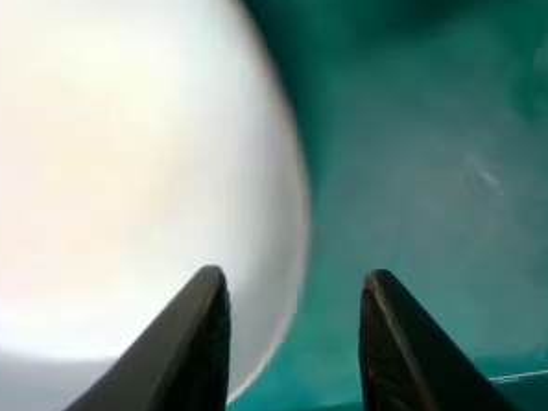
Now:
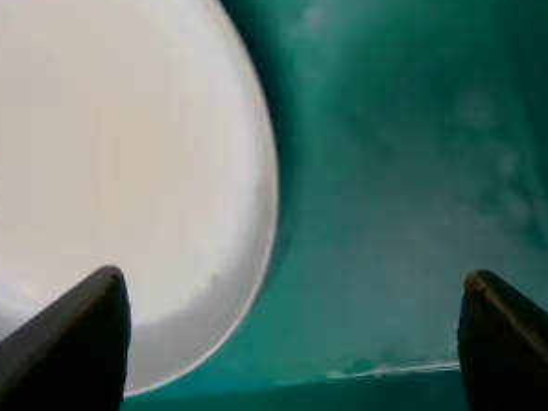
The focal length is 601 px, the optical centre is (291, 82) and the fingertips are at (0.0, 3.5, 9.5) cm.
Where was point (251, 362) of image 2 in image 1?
[283, 383]
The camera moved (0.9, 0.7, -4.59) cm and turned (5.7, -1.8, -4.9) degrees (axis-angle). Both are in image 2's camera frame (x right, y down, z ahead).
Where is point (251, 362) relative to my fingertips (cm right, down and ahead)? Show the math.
Match in image 1: (283, 383)
Lens distortion: small
Corrected for the turn = (283, 383) rotated by (-5.7, 1.8, 4.9) degrees = (272, 461)
Shift in y = 461 − 362 = 99 px
Pixels from centre = 461 − 82 = 379 px
Depth = (focal length × move down − pixels from centre × move ahead) / shift = (601 × 0.7 − 379 × (-4.59)) / 99 = (420.7 − (-1739.61)) / 99 = 2160.31 / 99 = 21.8 cm
Right of the camera = (x − centre x) × depth / focal length = (251 − 291) × 21.8 / 601 = -1.5 cm
Down from the camera = (y − centre y) × depth / focal length = (362 − 82) × 21.8 / 601 = 10.2 cm
From the fingertips = (right, down, depth) − fingertips = (-1.5, 10.2, 21.8) − (0.0, 3.5, 9.5) = (-1.5, 6.7, 12.3) cm
Would closing now pinch that exact spot? no
